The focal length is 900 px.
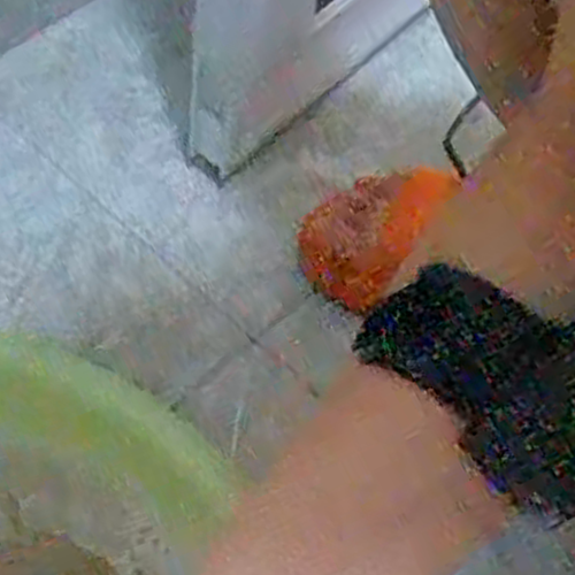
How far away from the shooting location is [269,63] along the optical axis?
1.904 ft

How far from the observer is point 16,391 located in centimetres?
42.4

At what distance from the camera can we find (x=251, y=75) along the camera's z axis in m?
0.58

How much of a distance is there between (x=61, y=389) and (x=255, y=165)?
0.789 feet

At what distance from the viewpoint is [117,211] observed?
58.5 cm

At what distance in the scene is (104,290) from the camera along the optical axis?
0.56m

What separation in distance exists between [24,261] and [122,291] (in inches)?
2.55

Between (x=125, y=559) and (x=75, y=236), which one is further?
(x=75, y=236)

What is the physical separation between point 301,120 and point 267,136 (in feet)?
0.09

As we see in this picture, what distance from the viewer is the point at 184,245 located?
59.1 cm

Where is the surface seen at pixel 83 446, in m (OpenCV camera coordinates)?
(-0.098, 0.076, 0.419)

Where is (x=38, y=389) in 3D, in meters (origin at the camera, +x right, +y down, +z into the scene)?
(-0.123, 0.050, 0.432)

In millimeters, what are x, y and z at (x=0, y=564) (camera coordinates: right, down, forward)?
(-127, 123, 377)

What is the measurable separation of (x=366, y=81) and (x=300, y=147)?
61 mm

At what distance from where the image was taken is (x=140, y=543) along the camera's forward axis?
1.265 ft

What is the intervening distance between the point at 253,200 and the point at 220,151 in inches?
1.73

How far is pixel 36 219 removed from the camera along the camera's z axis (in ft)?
1.85

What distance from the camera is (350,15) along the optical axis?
1.986 feet

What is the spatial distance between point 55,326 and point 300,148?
0.690 feet
